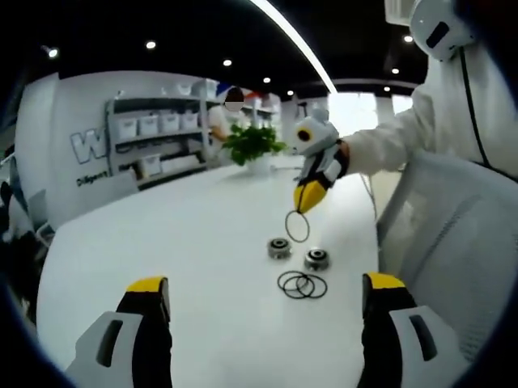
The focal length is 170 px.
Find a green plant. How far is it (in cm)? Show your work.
Pixel: (248, 143)
Opposite edges: (228, 148), (274, 131)
Size in pixels = √((274 − 228)² + (148 − 131)²) = 49 px
Physical size ≈ 26.8 cm
Distance = focal length × physical size / size in pixels = 170 × 26.8 / 49 = 93.0 cm
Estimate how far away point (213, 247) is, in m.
0.319
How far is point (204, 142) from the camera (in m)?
2.375
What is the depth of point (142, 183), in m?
1.796
